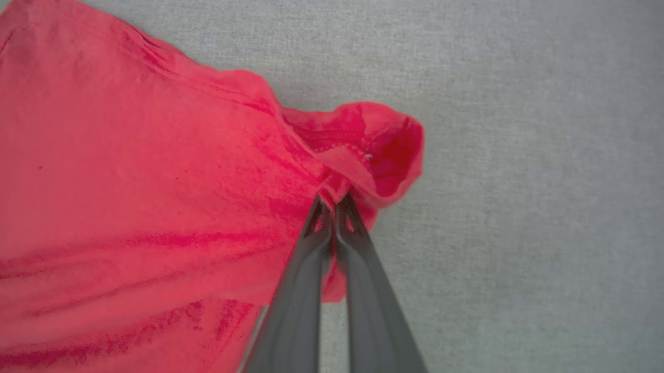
The scene depth at the surface at 212,254 is 15.2 centimetres.
The depth of the surface at 508,248 is 14.5 centimetres.
The depth of the surface at 288,75 is 16.2 centimetres.
Along the camera's viewing axis, the surface at 508,37 is 15.8 centimetres out.
The distance from the camera to the surface at 588,159 comes out to 14.7 centimetres.
The photo places the surface at 498,337 at a depth of 14.3 centimetres.
